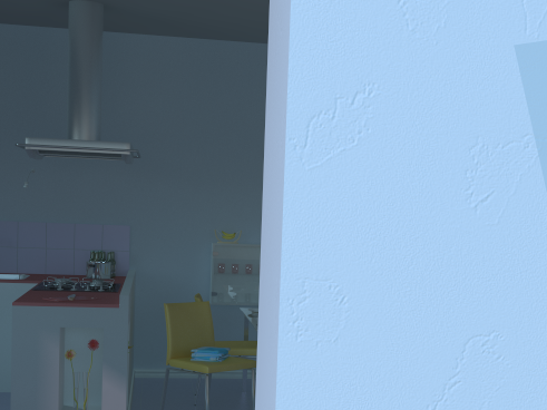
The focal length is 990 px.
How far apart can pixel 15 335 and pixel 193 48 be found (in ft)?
9.42

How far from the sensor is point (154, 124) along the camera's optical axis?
7.35 meters

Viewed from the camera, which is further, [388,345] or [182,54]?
[182,54]

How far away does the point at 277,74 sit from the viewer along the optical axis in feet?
3.61

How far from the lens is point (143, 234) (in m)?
7.35

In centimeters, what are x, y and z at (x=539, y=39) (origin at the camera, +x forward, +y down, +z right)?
(105, -18, 28)

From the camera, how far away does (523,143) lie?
1044mm

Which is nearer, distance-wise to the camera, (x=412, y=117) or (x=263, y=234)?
(x=412, y=117)

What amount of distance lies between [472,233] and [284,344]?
23 centimetres

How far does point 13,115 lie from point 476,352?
6.58m

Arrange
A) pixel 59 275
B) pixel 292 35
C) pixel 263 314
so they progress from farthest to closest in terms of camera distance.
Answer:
pixel 59 275, pixel 263 314, pixel 292 35

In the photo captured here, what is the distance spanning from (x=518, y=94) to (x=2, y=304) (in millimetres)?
6016

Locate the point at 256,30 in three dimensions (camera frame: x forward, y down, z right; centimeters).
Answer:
(691, -118, -11)

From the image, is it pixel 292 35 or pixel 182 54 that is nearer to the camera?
pixel 292 35

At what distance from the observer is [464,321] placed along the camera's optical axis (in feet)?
3.40

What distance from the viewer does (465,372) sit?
1038 mm

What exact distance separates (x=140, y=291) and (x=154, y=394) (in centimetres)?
93

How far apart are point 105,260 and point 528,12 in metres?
6.26

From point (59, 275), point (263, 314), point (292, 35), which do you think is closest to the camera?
point (292, 35)

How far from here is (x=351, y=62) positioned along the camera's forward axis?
102 cm

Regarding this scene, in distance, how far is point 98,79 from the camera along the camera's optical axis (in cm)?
626

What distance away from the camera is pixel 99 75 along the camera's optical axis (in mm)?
6264

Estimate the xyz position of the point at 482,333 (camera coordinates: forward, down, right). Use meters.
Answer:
(1.04, 0.14, 0.22)
